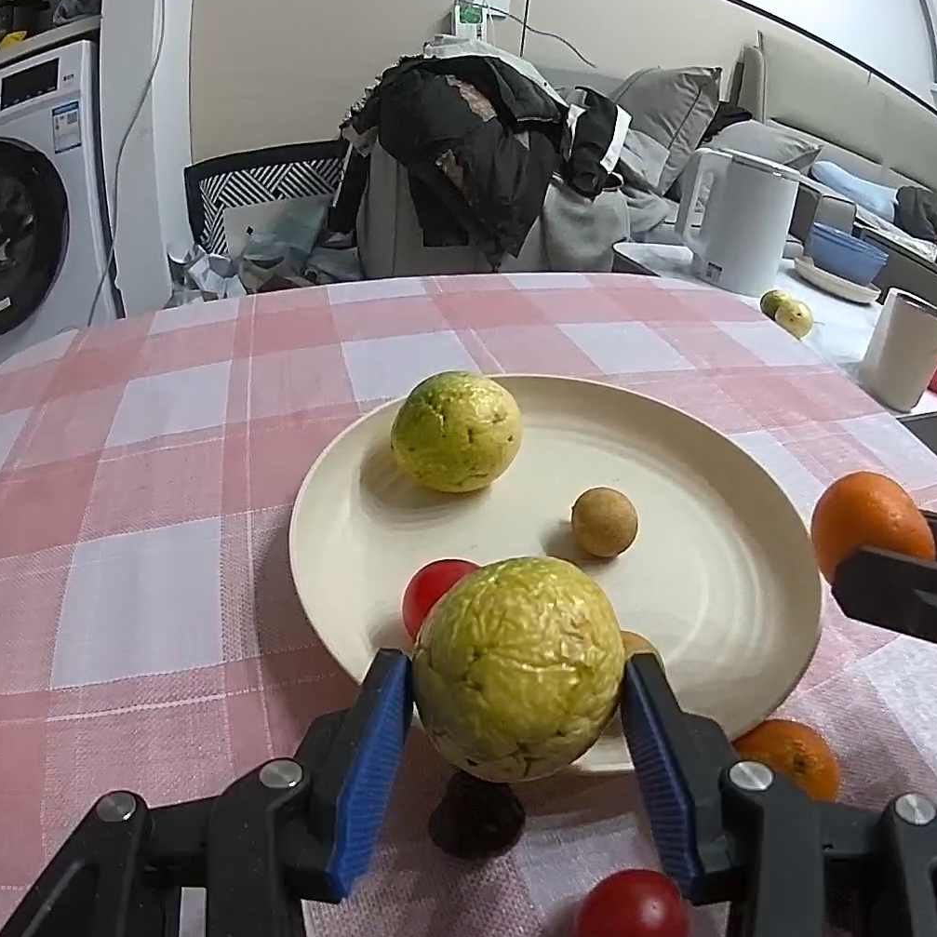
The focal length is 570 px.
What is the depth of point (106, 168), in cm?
108.8
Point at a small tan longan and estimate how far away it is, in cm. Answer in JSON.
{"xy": [606, 523], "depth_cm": 21.2}
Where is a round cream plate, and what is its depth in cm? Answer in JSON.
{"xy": [719, 582], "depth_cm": 22.1}
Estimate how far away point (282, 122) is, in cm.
140.1
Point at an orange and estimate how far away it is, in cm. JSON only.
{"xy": [864, 510], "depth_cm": 12.9}
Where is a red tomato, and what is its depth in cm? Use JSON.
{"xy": [632, 917], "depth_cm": 10.6}
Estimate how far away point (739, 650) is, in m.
0.195
